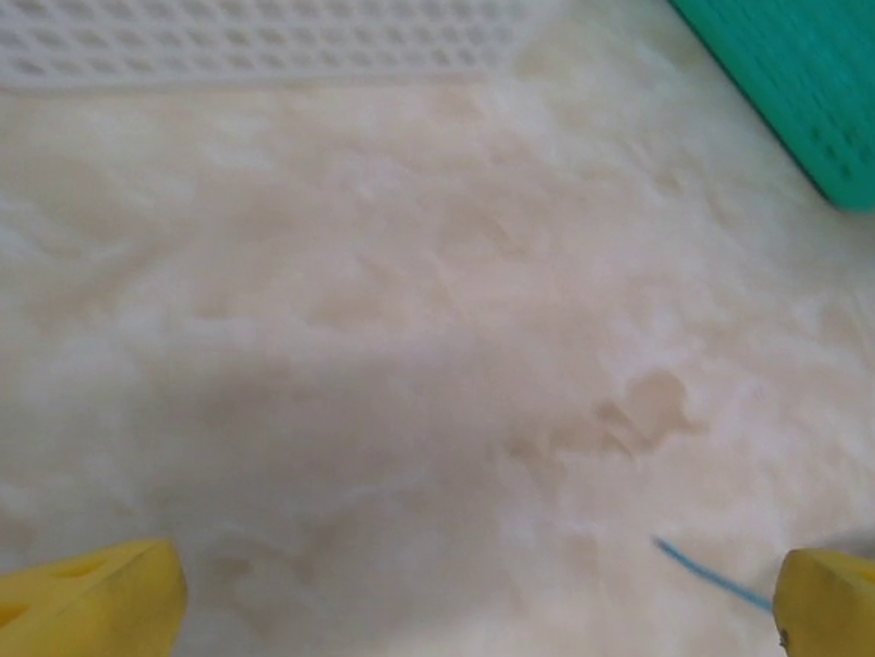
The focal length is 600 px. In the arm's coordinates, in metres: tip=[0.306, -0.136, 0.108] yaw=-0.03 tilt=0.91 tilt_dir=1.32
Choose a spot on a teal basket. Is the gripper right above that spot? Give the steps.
Teal basket: pixel (857, 72)
Where the gripper would land: (392, 598)
Offset right in the picture ≈ 0.164 m
Offset up in the picture ≈ 0.195 m
Picture right, in the arm's axes = (cos(yaw), sin(yaw)) = (cos(-0.03), sin(-0.03)) = (1.000, -0.030)
Picture up, in the arm's axes = (-sin(yaw), cos(yaw)) = (0.030, 1.000)
Move = offset right * picture right + offset up * picture up = 0.164 * (1.000, -0.030) + 0.195 * (0.030, 1.000) = (0.170, 0.190) m
Goal = tip + move = (0.306, -0.136) + (0.170, 0.190) = (0.476, 0.054) m
Distance to move = sqrt(0.170^2 + 0.190^2) = 0.255 m
Lined up (within 0.02 m)? 0.255 >= 0.02, so no
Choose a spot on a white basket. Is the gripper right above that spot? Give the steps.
White basket: pixel (82, 37)
Where the gripper would land: (392, 598)
Offset right in the picture ≈ -0.110 m
Offset up in the picture ≈ 0.153 m
Picture right, in the arm's axes = (cos(yaw), sin(yaw)) = (cos(-0.03), sin(-0.03)) = (1.000, -0.030)
Picture up, in the arm's axes = (-sin(yaw), cos(yaw)) = (0.030, 1.000)
Move = offset right * picture right + offset up * picture up = -0.110 * (1.000, -0.030) + 0.153 * (0.030, 1.000) = (-0.105, 0.156) m
Goal = tip + move = (0.306, -0.136) + (-0.105, 0.156) = (0.201, 0.020) m
Distance to move = sqrt((-0.105)^2 + 0.156^2) = 0.188 m
Lined up (within 0.02 m)? 0.188 >= 0.02, so no
